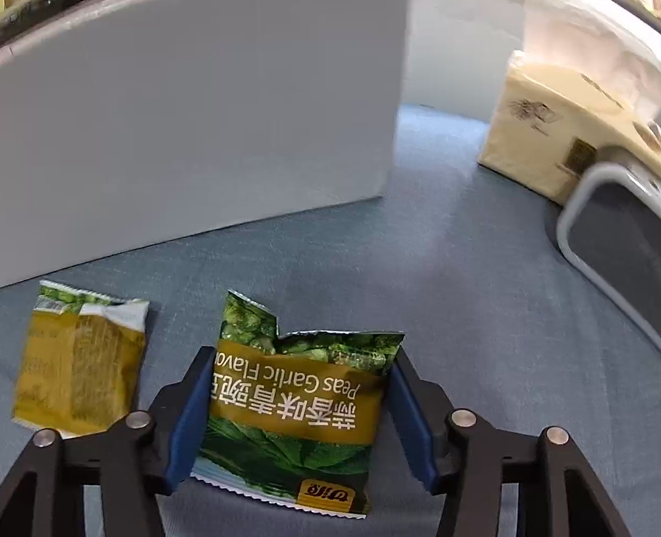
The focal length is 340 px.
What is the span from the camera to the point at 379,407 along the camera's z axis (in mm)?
102

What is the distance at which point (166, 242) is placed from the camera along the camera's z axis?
161 mm

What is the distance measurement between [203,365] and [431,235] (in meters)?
0.128

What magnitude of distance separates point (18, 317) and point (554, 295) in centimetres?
29.4

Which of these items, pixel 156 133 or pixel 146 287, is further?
pixel 146 287

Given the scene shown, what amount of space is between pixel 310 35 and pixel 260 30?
0.019 meters

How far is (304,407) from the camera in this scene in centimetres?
9.9

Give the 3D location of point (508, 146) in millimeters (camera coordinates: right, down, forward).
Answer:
(119, -79, 190)

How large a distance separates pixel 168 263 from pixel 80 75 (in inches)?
3.91

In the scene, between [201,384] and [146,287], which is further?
[146,287]

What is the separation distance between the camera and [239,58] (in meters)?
0.102

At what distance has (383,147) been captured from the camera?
0.520 feet

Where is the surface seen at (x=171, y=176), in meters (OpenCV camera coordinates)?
(-0.069, -0.041, 0.132)

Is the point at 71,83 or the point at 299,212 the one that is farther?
the point at 299,212

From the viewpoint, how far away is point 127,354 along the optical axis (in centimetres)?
11.5

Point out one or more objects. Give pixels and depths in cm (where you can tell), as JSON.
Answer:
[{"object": "tissue box", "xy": [561, 141], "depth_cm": 16.3}, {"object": "grey-rimmed dark container", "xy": [648, 261]}, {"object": "blue cloth", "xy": [468, 305], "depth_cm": 14.7}, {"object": "white box", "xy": [167, 119], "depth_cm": 11.1}, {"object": "yellow packet", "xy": [76, 371], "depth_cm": 9.9}, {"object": "green pea snack packet", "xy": [293, 436], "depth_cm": 9.6}]

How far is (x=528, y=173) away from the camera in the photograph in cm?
19.3

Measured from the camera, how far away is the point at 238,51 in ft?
0.328
